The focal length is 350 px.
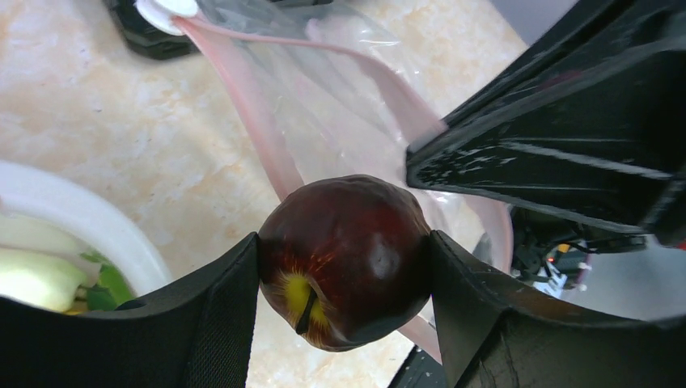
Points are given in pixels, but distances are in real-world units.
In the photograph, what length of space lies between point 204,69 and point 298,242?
28.1 centimetres

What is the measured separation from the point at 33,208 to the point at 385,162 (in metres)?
0.304

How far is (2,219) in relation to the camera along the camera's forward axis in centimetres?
15.0

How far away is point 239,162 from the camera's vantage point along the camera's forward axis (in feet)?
1.081

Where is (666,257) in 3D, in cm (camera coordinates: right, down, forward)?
(50.8, 10.1, 55.3)

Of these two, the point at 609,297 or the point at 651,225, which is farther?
the point at 609,297

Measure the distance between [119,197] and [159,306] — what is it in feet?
0.854

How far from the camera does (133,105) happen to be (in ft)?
0.998

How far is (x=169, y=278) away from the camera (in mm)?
158

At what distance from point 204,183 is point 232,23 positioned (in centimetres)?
16.1

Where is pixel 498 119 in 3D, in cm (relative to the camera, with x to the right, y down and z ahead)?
(4.7, -2.3, 10.8)

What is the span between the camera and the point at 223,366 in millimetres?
89

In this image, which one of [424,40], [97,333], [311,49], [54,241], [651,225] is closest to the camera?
[97,333]

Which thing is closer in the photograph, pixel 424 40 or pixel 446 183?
pixel 446 183

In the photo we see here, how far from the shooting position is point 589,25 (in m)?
0.099

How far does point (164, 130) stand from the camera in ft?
1.015

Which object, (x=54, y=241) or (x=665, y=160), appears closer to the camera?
(x=665, y=160)

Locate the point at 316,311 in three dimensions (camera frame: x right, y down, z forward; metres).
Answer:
(-0.011, 0.042, 0.125)

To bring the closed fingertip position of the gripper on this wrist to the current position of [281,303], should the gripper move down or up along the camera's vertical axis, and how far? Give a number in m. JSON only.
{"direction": "down", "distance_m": 0.022}

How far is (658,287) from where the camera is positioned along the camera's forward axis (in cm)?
52.6

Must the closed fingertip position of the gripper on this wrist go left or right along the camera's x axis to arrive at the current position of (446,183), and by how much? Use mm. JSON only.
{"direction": "right", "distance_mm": 37}

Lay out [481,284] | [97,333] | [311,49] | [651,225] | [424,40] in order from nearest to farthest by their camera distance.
[97,333] < [481,284] < [651,225] < [311,49] < [424,40]

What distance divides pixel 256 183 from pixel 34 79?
0.634 feet

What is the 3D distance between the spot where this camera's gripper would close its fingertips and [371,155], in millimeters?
248

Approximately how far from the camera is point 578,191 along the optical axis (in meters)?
0.122

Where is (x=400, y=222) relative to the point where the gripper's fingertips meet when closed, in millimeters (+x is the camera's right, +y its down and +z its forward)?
(18, -9, -23)

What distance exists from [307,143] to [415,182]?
0.812 ft
